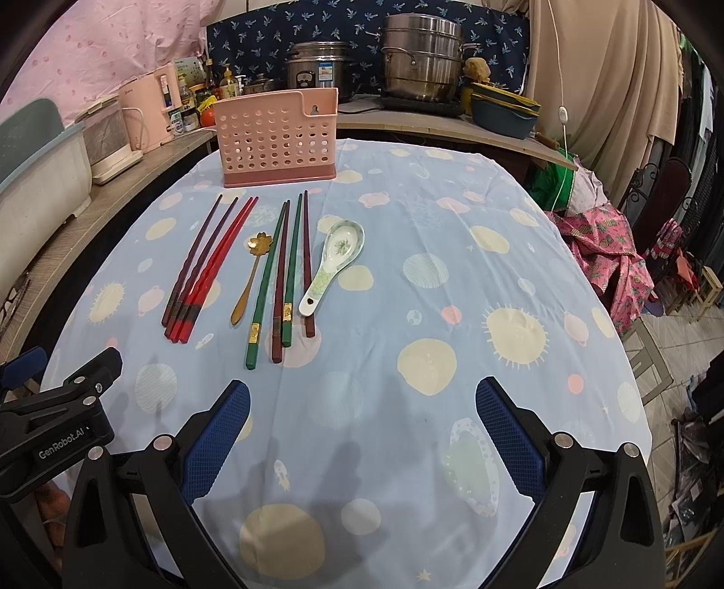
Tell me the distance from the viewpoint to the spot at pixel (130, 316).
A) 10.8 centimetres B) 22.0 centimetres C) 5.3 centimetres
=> B)
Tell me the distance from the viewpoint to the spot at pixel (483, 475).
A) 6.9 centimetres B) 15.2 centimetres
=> B)
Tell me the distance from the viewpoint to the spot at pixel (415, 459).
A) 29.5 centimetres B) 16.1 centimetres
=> B)
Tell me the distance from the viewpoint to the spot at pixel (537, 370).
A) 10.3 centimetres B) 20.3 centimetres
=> B)
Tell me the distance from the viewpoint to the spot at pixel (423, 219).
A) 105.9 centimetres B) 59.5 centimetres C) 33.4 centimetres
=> C)
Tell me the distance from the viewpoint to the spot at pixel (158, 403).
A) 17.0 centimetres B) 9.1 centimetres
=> A)
